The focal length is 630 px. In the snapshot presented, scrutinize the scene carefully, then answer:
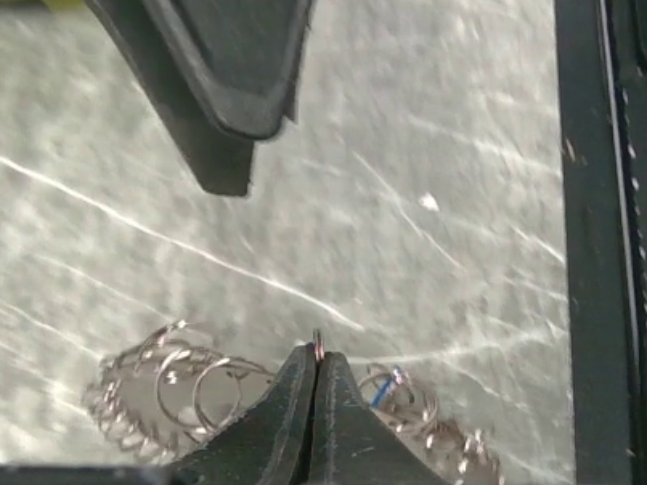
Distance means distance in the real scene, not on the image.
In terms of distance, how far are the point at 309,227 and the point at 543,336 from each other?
0.137 m

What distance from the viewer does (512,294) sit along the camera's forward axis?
1.047 feet

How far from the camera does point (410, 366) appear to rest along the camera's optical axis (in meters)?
0.309

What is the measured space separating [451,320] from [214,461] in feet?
0.818

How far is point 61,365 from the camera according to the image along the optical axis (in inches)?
13.14

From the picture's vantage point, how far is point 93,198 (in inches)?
14.93

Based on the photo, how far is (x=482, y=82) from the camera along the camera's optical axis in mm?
381

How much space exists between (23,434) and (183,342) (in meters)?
0.093

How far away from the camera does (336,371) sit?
12.6 cm

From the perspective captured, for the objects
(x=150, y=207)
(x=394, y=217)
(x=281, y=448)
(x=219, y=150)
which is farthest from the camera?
(x=150, y=207)

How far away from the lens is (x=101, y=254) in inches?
14.21

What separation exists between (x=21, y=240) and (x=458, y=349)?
0.257 metres

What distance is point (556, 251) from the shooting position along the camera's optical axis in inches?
12.82

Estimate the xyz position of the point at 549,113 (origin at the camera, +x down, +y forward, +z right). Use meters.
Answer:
(-0.075, 0.366, 0.131)

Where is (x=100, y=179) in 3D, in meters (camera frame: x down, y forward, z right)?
(-0.038, 0.385, -0.133)

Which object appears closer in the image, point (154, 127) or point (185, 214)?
point (185, 214)

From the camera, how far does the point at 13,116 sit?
1.364ft

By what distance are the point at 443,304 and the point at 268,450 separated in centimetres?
24.6

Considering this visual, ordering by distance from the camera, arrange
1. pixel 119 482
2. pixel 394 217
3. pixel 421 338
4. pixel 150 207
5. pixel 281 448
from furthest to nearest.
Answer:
pixel 150 207
pixel 394 217
pixel 421 338
pixel 281 448
pixel 119 482

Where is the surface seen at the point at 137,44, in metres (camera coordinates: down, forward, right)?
(-0.057, 0.187, -0.053)

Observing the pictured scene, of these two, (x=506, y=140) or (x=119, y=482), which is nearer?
(x=119, y=482)

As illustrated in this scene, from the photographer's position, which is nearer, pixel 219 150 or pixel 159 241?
pixel 219 150
